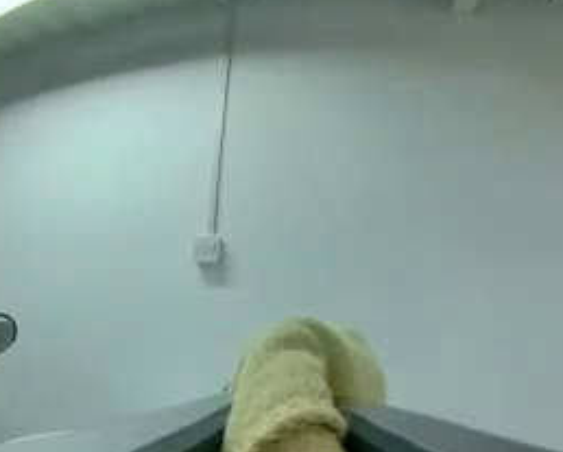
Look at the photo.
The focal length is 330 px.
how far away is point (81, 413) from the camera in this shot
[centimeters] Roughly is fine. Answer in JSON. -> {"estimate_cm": 91}
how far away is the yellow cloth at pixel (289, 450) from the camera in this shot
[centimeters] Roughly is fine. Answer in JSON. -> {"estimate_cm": 8}
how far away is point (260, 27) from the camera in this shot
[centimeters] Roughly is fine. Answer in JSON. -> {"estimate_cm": 124}
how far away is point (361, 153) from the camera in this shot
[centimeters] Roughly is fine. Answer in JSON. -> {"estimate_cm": 101}
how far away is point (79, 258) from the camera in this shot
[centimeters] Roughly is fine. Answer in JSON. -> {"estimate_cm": 107}
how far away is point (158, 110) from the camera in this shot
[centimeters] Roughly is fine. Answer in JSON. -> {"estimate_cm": 119}
